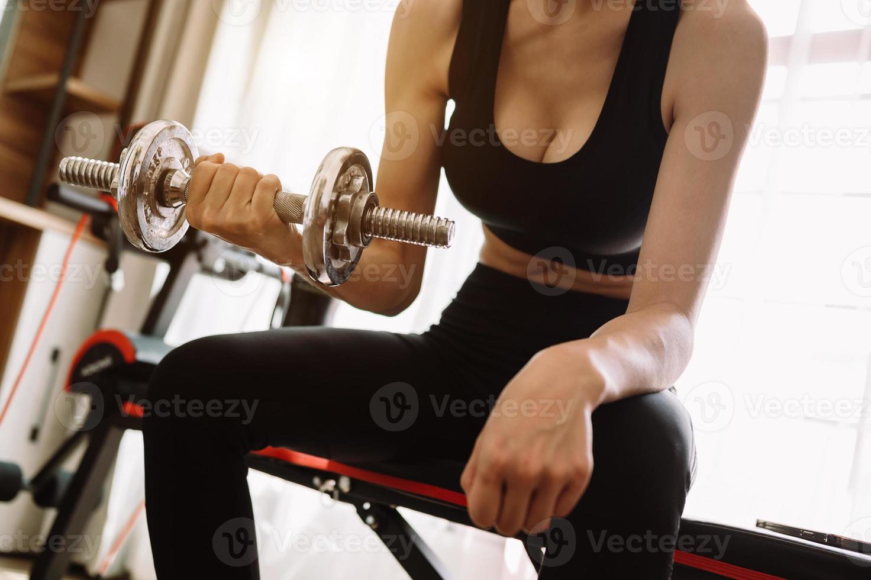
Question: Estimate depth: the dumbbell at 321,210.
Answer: It's roughly 75.7 centimetres from the lens.

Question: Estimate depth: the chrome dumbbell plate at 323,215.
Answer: It's roughly 75.8 centimetres from the lens.

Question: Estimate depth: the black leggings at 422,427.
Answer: It's roughly 87.8 centimetres from the lens.

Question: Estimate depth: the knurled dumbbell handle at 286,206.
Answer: It's roughly 82.2 centimetres from the lens.

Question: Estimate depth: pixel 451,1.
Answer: It's roughly 101.8 centimetres from the lens.

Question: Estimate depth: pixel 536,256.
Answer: It's roughly 98.8 centimetres from the lens.

